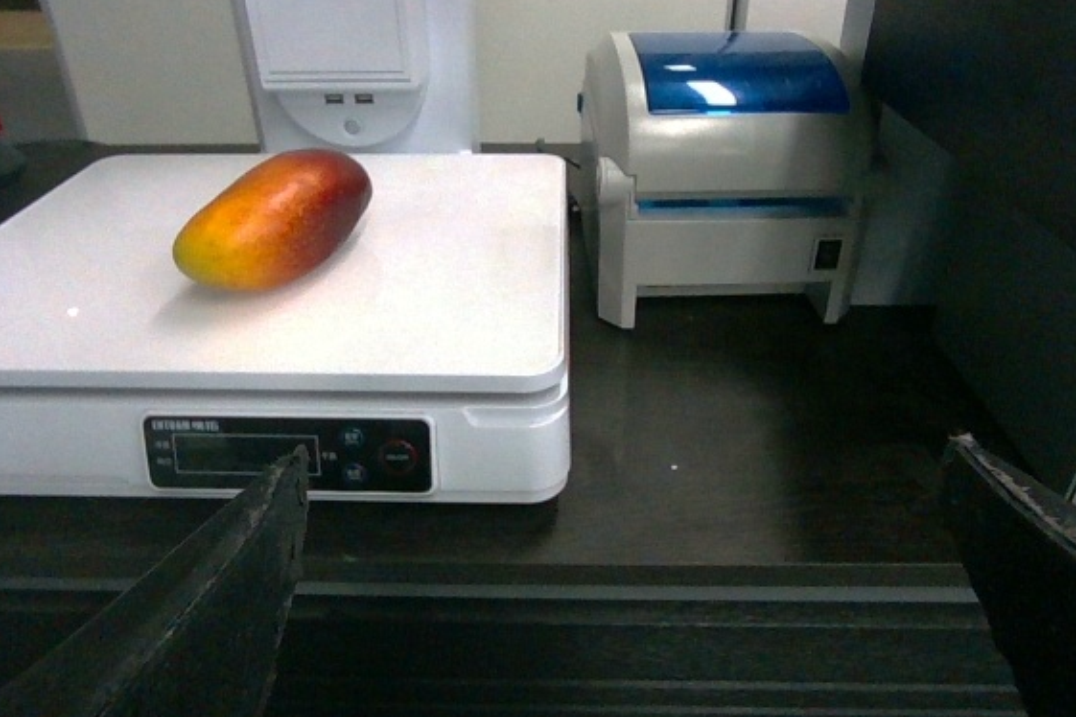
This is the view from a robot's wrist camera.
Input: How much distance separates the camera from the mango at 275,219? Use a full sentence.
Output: The mango at 275,219 has a depth from the camera of 38.3 centimetres.
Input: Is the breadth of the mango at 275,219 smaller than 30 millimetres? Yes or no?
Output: no
